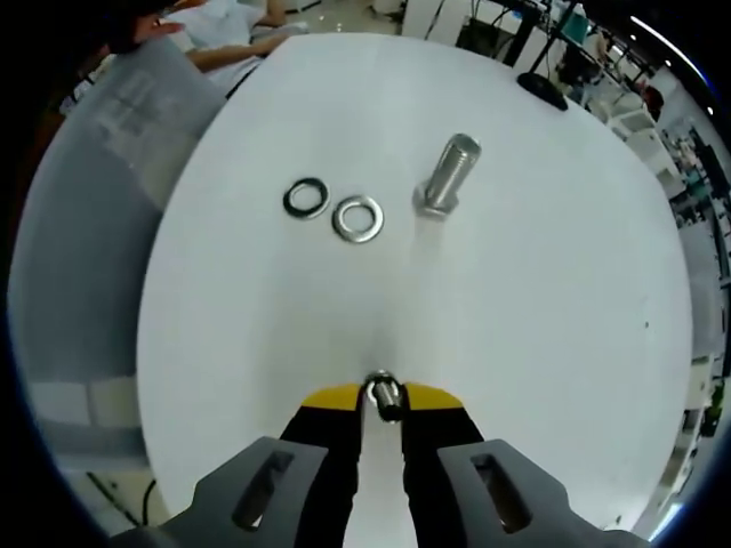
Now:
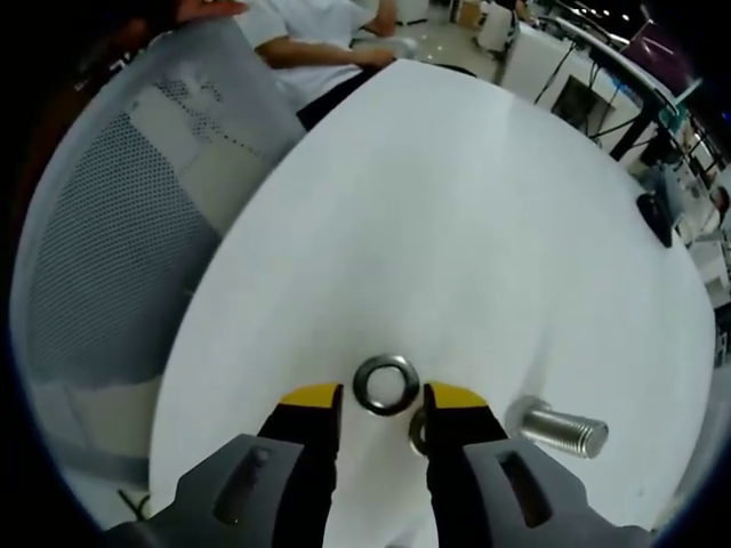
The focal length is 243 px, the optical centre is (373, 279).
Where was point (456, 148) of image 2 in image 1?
[333, 75]
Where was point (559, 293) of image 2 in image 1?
[430, 126]
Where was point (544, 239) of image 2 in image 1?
[408, 101]
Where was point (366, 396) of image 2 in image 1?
[294, 208]
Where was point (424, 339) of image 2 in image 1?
[326, 164]
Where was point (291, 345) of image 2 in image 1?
[237, 199]
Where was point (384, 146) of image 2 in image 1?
[282, 88]
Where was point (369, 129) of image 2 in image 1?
[271, 83]
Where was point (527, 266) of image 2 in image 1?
[395, 116]
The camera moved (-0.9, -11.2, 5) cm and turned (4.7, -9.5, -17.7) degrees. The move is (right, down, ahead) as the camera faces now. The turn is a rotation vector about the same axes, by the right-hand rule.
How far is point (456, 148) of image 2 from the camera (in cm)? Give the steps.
Match in image 1: (333, 75)
Lens distortion: too large to triangulate
Estimated depth ≈ 17.8 cm
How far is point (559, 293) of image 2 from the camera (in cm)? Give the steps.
Match in image 1: (430, 126)
Lens distortion: too large to triangulate
Estimated depth ≈ 13.7 cm
